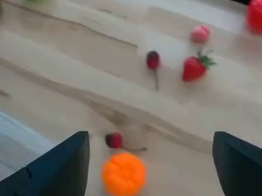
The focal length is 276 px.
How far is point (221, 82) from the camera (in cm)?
37.4
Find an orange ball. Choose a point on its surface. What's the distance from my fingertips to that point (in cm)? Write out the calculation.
Where the fingertips would meet: at (159, 143), depth ≈ 10.9 cm
Orange ball: at (123, 173), depth ≈ 31.3 cm
Ahead = object depth − fingertip depth = 31.3 − 10.9 = 20.4 cm
Right of the fingertips ≈ -2.2 cm
Down from the fingertips ≈ 6.9 cm
Straight-line distance = √(ahead² + right² + down²) = √(20.4² + (-2.2)² + 6.9²) = 21.6 cm
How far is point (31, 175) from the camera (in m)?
0.069
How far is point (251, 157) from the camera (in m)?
0.081
